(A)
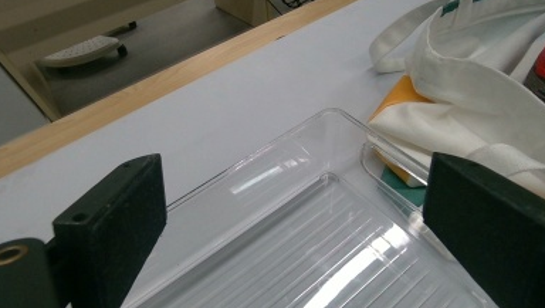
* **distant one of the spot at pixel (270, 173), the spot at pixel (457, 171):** The spot at pixel (270, 173).
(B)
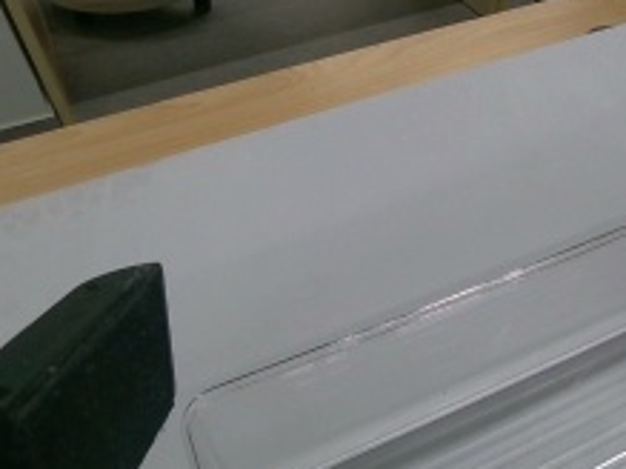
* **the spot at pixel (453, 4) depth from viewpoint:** 178.8 centimetres.
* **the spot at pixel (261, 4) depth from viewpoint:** 186.3 centimetres.
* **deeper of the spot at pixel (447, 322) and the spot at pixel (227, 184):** The spot at pixel (227, 184).
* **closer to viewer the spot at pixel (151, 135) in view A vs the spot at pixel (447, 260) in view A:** The spot at pixel (447, 260) in view A.
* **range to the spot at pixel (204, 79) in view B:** 159.5 centimetres.
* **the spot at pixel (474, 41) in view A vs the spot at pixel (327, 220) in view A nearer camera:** The spot at pixel (327, 220) in view A.
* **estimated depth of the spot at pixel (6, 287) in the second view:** 32.9 centimetres.
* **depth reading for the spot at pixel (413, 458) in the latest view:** 24.1 centimetres.
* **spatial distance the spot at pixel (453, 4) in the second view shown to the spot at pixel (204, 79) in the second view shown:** 75.6 centimetres.
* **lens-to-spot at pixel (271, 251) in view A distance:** 24.1 centimetres.
